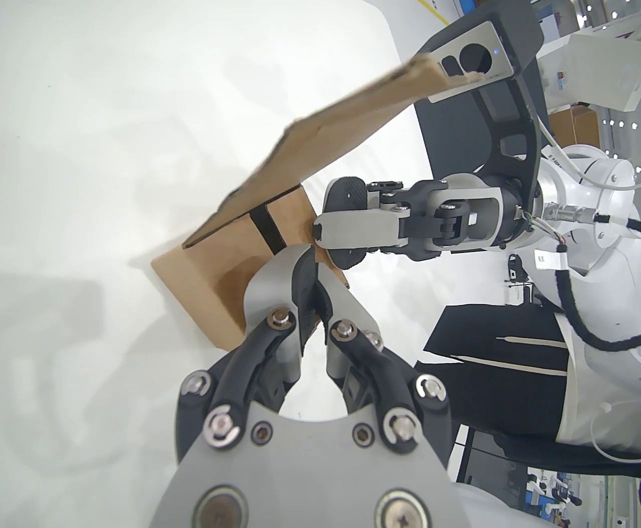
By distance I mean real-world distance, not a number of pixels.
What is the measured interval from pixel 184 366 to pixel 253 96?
0.246 metres

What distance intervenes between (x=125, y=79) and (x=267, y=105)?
0.397 feet

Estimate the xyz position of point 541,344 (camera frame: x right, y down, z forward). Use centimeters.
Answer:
(54.1, 18.4, 53.2)

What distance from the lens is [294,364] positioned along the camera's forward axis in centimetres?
8.9

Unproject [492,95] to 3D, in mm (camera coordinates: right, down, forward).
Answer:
(121, -115, 150)

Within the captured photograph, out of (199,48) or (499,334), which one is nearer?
(199,48)

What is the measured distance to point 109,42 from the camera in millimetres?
147

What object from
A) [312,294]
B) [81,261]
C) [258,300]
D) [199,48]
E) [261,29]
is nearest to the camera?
[258,300]

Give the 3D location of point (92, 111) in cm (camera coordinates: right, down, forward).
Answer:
(-14.2, -10.1, 14.2)

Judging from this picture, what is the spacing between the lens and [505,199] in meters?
0.154

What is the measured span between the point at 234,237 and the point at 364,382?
8.9 centimetres

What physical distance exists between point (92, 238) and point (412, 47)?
11.022 ft

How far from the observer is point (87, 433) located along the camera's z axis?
0.422 feet

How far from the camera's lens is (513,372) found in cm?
54.9

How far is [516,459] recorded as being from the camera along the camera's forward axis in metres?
0.528

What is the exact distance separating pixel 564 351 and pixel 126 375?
78.4 centimetres

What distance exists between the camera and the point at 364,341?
0.081 m

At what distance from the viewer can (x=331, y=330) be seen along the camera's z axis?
85mm

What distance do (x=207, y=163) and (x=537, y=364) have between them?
759mm

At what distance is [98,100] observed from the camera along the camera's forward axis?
14.4 centimetres

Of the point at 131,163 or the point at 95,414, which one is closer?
the point at 95,414

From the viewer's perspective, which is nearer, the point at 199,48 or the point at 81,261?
the point at 81,261

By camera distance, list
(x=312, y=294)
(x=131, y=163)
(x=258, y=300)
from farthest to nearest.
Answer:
(x=131, y=163)
(x=312, y=294)
(x=258, y=300)
